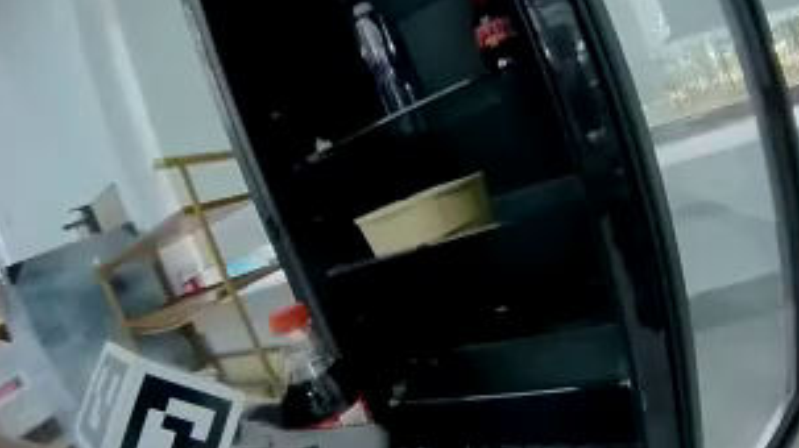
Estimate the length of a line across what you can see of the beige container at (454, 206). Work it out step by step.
Real size: about 14.7 cm
Opposite edges: (366, 237), (486, 197)
Size in pixels = sqrt((486 - 366)^2 + (237 - 197)^2) = 126 px
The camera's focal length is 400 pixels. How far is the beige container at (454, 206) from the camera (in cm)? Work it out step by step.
Depth = focal length * real size / size in pixels = 400 * 14.7 / 126 = 46.7 cm
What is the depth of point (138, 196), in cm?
138.1
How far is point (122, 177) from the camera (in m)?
1.343
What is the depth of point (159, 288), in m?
1.366
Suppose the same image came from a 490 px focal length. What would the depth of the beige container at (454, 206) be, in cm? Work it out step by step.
Depth = focal length * real size / size in pixels = 490 * 14.7 / 126 = 57.2 cm
